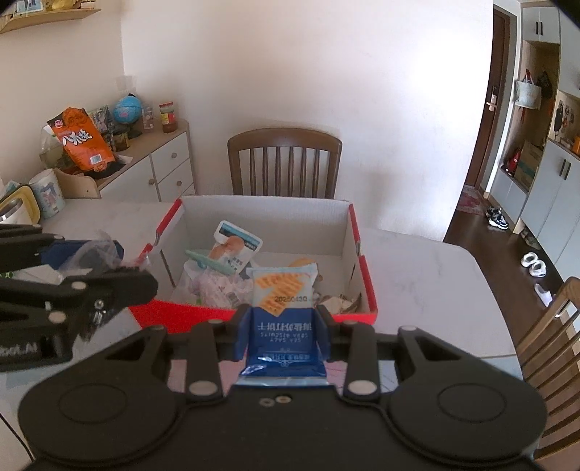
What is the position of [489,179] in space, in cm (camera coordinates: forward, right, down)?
(222.5, 221.3, -73.7)

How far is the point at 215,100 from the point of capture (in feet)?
3.32

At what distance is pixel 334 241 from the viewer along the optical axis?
0.45m

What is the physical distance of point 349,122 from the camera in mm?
987

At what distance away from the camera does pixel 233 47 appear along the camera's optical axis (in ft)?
2.79

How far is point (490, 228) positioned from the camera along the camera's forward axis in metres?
1.92

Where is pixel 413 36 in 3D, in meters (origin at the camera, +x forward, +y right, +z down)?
(0.692, 0.488, -0.797)

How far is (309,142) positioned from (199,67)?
58.2cm

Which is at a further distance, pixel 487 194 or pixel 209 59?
pixel 487 194

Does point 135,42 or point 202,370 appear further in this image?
point 135,42

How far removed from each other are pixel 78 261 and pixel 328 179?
106.7 cm

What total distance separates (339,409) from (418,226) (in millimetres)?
1361

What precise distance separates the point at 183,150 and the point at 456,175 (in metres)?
1.25

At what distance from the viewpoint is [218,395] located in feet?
0.17

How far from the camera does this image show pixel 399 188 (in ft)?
3.69

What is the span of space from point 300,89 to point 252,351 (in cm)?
105.8

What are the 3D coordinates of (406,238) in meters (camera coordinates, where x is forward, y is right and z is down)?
(0.515, 0.250, -0.020)

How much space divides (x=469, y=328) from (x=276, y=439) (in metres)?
0.43

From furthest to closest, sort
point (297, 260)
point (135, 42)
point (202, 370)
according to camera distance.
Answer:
point (135, 42) > point (297, 260) > point (202, 370)

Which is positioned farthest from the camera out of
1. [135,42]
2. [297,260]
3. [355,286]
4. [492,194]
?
[492,194]

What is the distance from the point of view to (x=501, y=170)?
6.617 feet

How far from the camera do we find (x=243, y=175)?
3.674ft
